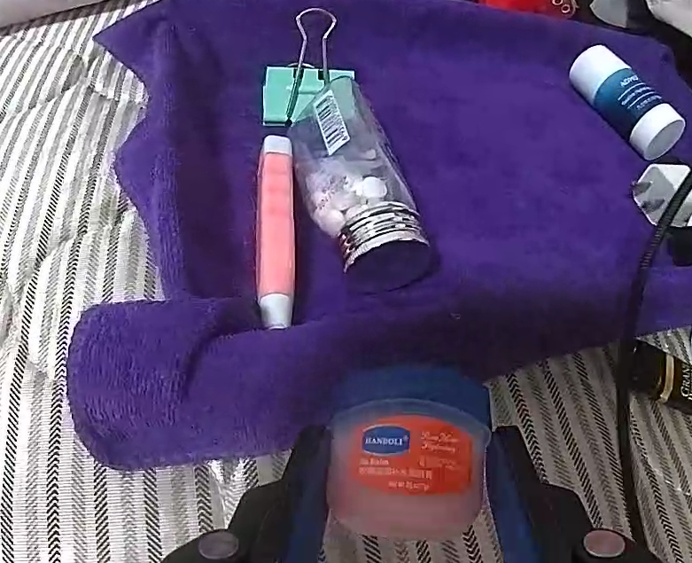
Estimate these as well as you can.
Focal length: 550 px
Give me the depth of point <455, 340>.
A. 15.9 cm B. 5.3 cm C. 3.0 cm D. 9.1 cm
A.
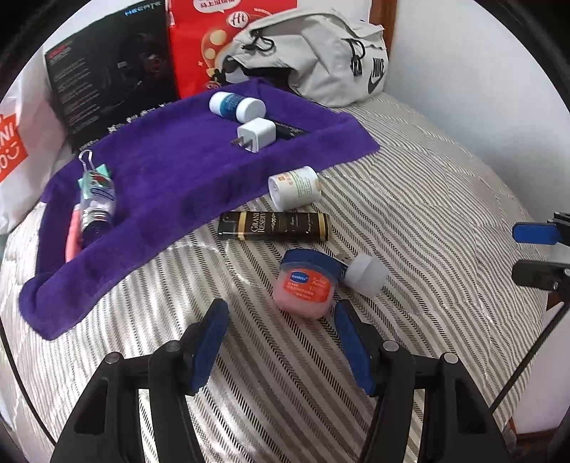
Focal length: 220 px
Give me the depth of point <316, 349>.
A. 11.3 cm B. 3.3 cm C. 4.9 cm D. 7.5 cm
A.
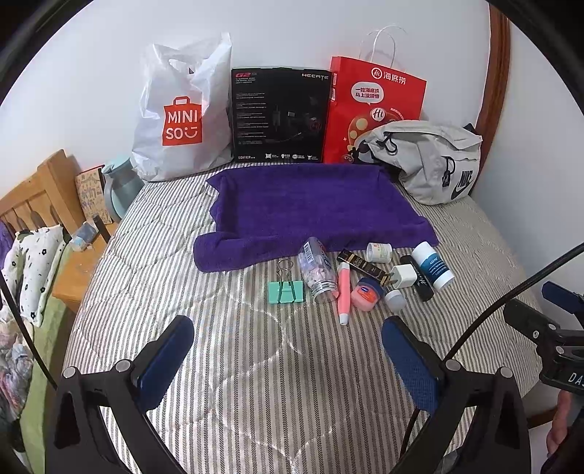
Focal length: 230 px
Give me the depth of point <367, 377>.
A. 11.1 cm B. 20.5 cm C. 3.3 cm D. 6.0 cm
B.
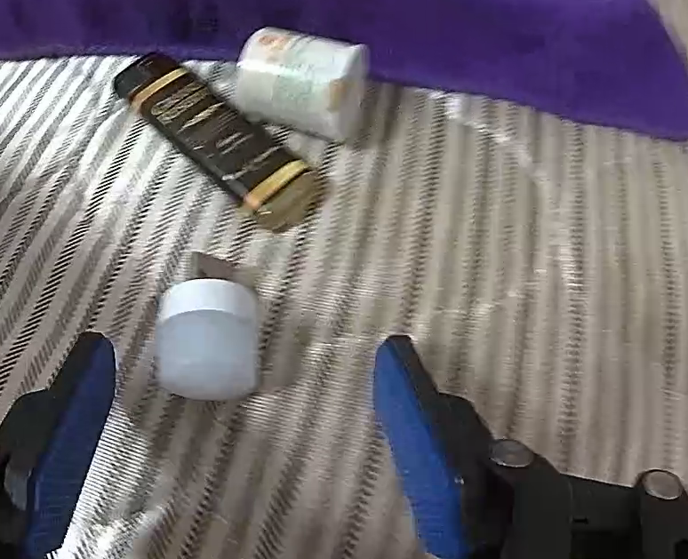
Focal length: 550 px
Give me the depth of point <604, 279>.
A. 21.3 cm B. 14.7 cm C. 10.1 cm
B.
